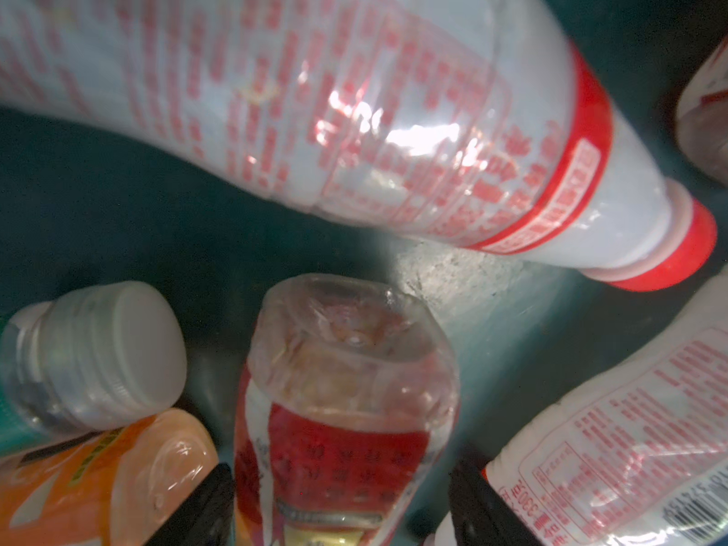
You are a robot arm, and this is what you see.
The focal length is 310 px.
Q1. distance camera the spot at 146,496
(A) 3.8 cm (B) 8.4 cm (C) 1.7 cm (D) 18.3 cm
A1. (B) 8.4 cm

Q2. What's the range from the camera to the spot at 582,449?
(A) 11.6 cm (B) 7.9 cm
A2. (A) 11.6 cm

Q3. Which is the more faraway one, the spot at 680,154 or the spot at 153,392?
(A) the spot at 680,154 (B) the spot at 153,392
A3. (A) the spot at 680,154

Q4. Determine whether the spot at 259,464 is positioned at a distance of less than 10 cm from the camera.
(A) No (B) Yes
A4. (B) Yes

Q5. Let me know the depth of the spot at 236,334.
(A) 17.3 cm (B) 26.9 cm (C) 11.2 cm
A5. (C) 11.2 cm

Q6. Depth of the spot at 330,429 from the viewer?
(A) 1.7 cm (B) 2.6 cm (C) 6.3 cm (D) 4.1 cm
A6. (C) 6.3 cm

